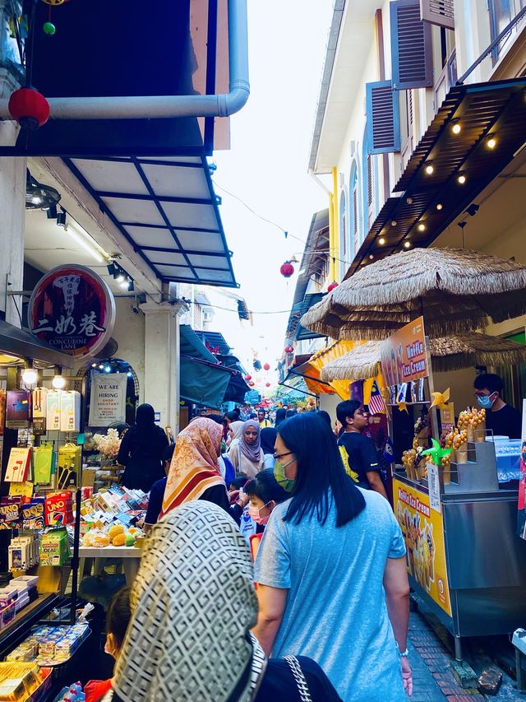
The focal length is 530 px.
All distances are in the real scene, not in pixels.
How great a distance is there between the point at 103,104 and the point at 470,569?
4675mm

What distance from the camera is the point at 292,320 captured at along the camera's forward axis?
1048 inches

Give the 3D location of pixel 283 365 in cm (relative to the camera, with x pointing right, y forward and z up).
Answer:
(201, 5250, -148)

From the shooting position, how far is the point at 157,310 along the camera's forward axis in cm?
1291

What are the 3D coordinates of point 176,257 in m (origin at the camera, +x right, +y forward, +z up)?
(-1.79, 10.87, 1.94)

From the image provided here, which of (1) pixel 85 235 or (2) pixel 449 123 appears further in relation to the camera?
(1) pixel 85 235

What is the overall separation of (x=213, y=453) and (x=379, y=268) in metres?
2.77

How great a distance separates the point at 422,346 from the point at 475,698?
284 centimetres

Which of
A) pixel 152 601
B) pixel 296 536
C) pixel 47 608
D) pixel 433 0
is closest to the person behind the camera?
pixel 152 601

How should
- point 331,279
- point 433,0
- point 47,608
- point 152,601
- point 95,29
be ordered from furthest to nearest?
point 331,279
point 433,0
point 95,29
point 47,608
point 152,601

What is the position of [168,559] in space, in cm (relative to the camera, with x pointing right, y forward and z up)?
(-19, 104, -41)

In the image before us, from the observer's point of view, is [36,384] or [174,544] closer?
[174,544]

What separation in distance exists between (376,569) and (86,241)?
8889 millimetres

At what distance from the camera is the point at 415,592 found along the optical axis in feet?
19.2

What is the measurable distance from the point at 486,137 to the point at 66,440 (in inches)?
188

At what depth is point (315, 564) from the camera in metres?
1.93

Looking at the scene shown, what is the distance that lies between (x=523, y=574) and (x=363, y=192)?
10.8 meters

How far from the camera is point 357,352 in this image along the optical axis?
998 centimetres

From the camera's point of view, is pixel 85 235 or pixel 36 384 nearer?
pixel 36 384

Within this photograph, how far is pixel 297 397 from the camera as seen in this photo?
31.9 metres

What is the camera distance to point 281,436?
7.30ft

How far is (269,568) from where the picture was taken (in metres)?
1.93

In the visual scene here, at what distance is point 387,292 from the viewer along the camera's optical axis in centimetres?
527
